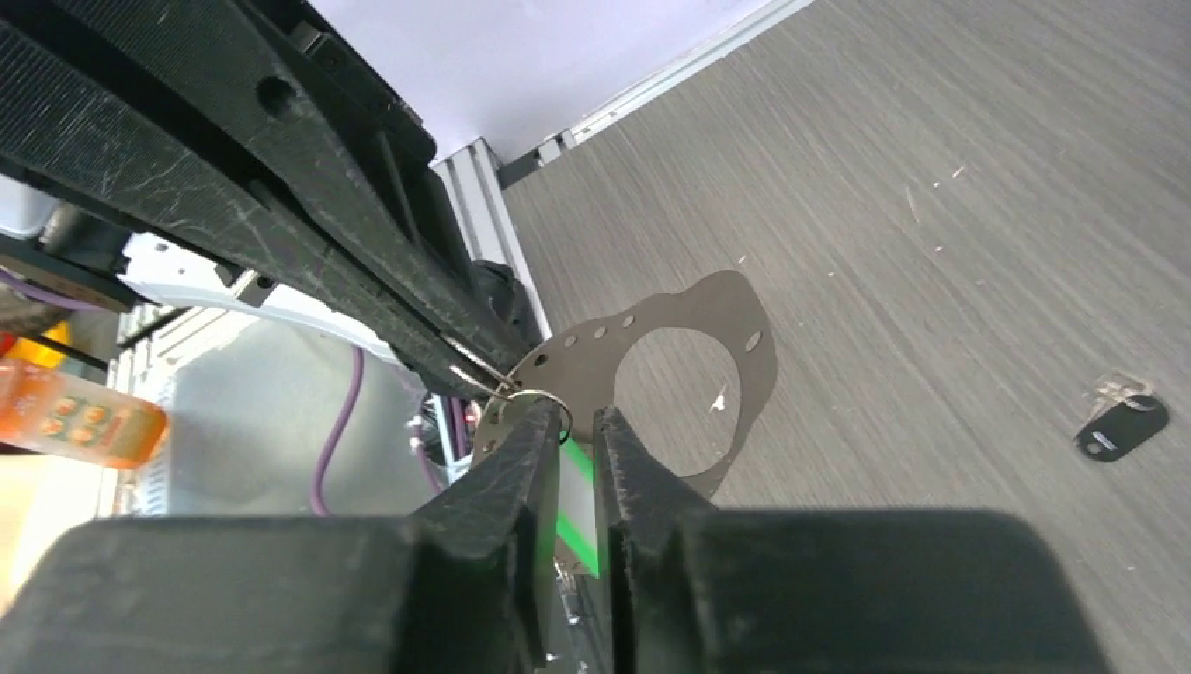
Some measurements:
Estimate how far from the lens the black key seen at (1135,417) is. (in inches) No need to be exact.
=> It's about 13 in away.
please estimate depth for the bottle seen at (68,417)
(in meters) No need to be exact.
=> Approximately 0.59 m.
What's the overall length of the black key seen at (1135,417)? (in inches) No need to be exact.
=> I'd put the black key seen at (1135,417) at 2 in.
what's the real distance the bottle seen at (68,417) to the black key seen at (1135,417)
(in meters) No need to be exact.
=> They're about 0.86 m apart.
